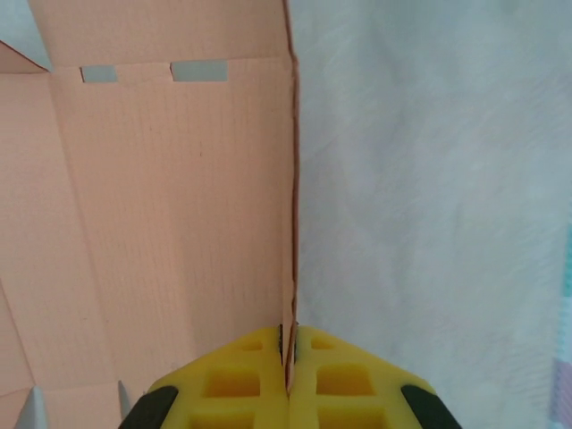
Find the distance between the spot at (404, 307) and the camera. Round it. It's roughly 11 inches from the lens.
Estimate depth: the spot at (79, 221). Round it. Around 7 inches.
Estimate the real-world distance between the card at (170, 197) and the spot at (79, 221). Round it. The distance is about 2 inches.
Not the pixel distance, the real one: how far is the spot at (433, 285) from the spot at (384, 239)? Round it. Roughly 3 inches in a straight line.
Would you say the spot at (384, 239) sits under 8 inches away from the camera? nope
Who's farther from the camera here, the card at (170, 197) or the spot at (342, 24)? Probably the spot at (342, 24).
